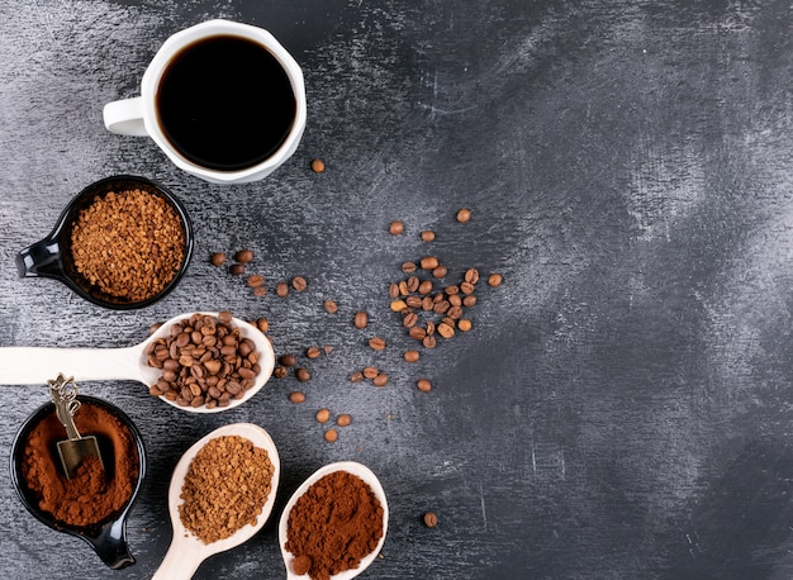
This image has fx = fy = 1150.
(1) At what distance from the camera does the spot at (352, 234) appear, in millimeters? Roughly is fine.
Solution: 748
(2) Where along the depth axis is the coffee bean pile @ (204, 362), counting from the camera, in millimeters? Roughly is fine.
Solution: 707
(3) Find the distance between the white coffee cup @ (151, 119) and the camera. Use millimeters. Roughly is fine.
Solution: 647
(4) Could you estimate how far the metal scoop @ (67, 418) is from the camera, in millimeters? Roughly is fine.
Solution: 683
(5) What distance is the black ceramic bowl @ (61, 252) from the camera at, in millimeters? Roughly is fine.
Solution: 689
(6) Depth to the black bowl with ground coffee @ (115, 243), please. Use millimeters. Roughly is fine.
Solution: 698
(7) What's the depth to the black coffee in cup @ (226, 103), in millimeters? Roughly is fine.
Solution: 668
